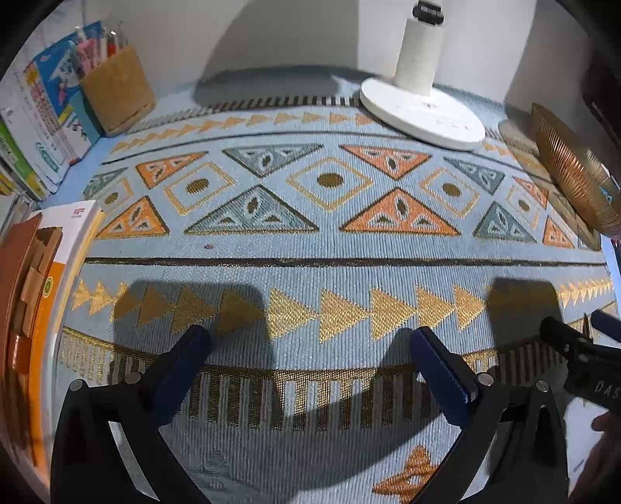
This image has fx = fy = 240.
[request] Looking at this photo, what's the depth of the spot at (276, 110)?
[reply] 0.215 metres
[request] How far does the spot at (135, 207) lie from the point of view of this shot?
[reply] 0.155 metres
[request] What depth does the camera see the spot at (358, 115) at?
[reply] 0.211 metres
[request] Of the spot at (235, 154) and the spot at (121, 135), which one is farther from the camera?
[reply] The spot at (121, 135)
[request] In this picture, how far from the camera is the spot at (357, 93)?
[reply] 0.241 metres
